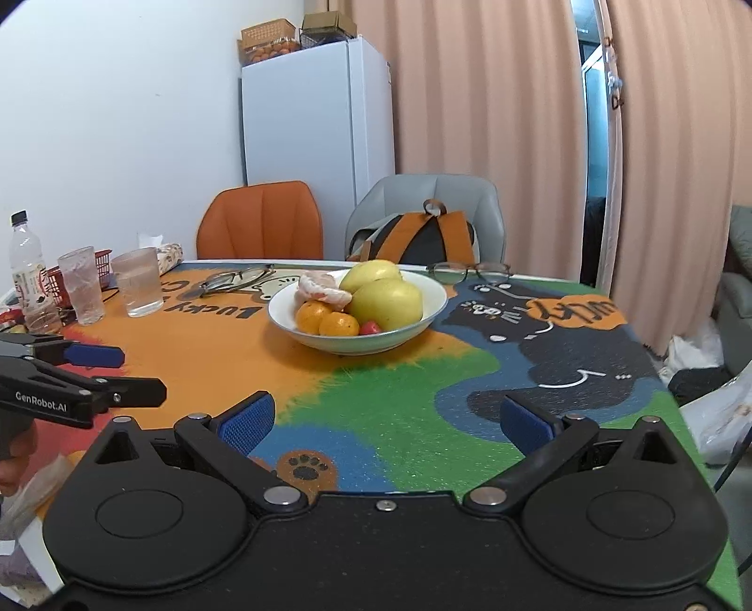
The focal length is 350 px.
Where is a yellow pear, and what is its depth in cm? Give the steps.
Pixel: (390, 302)
Edge pixels: (349, 304), (422, 304)
Size in pixels = 422 − 349 = 73 px
Real size ≈ 7.7 cm
Distance from the camera = focal length × real size / size in pixels = 350 × 7.7 / 73 = 36.9 cm
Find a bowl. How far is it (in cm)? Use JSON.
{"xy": [283, 306], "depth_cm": 40.8}
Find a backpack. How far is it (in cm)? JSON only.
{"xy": [432, 236], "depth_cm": 88.1}
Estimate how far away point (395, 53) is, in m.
1.353
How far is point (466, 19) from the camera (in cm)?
119.9
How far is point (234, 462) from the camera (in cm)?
6.6
